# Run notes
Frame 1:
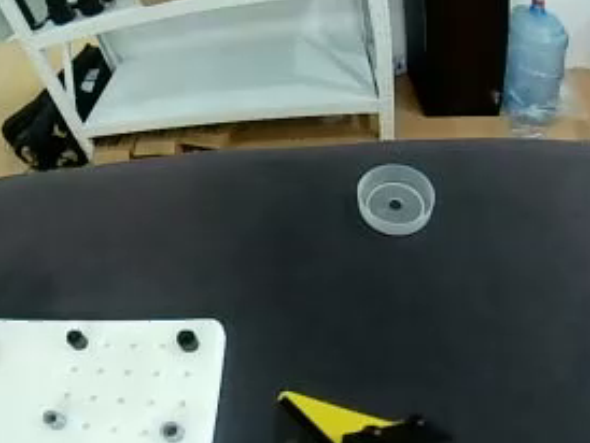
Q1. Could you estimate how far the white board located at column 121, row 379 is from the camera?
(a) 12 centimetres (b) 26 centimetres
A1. b

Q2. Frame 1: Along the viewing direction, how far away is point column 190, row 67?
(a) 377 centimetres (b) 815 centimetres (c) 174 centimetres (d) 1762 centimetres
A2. c

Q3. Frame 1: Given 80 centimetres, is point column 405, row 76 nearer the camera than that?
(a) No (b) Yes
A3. a

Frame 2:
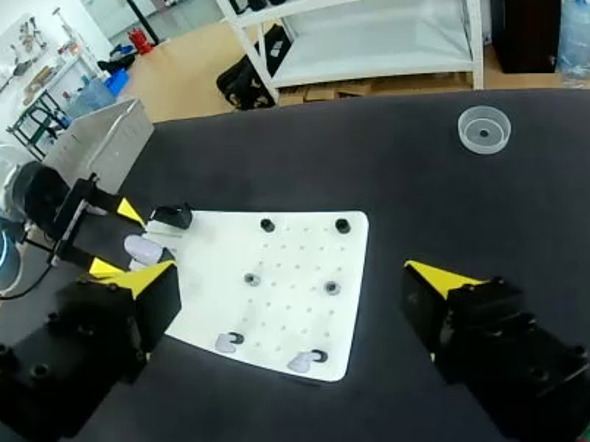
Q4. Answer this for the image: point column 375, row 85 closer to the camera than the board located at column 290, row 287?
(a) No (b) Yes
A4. a

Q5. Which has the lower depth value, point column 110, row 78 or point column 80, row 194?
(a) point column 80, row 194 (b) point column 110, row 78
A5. a

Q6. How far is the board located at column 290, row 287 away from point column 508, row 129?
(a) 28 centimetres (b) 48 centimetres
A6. a

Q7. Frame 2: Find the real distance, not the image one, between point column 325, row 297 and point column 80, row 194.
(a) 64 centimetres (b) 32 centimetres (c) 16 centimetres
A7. b

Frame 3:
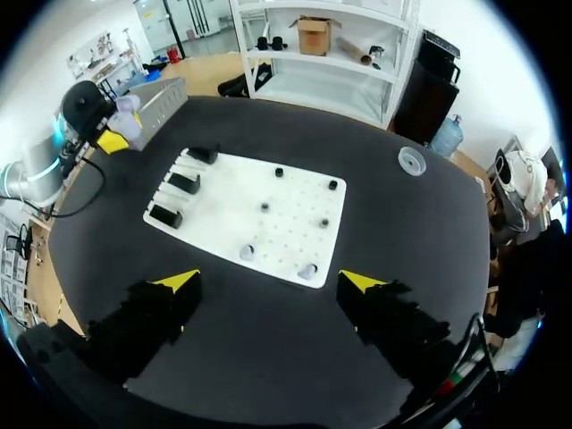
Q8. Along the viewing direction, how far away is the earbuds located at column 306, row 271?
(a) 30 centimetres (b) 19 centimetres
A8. b

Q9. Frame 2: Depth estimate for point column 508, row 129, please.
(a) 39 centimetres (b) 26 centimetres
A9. b

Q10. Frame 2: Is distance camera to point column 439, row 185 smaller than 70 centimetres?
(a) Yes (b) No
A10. a

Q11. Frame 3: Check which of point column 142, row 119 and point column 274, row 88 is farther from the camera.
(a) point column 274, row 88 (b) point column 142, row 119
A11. a

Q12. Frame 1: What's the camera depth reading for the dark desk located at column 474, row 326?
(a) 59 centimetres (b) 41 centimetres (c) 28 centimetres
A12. c

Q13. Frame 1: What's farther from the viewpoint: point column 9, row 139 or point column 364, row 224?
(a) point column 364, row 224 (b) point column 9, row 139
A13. b

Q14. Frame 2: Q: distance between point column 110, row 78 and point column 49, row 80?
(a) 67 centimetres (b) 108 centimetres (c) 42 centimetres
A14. b

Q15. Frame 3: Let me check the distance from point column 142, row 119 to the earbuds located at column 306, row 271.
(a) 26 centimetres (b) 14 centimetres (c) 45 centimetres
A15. c

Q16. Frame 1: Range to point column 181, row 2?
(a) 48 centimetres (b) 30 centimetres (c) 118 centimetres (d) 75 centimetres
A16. c

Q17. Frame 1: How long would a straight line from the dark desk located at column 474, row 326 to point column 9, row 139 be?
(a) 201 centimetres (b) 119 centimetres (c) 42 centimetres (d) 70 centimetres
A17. a

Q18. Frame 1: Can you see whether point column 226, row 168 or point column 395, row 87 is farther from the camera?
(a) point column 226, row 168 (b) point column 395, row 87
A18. b

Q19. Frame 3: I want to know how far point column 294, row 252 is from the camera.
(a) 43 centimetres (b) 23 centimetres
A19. b

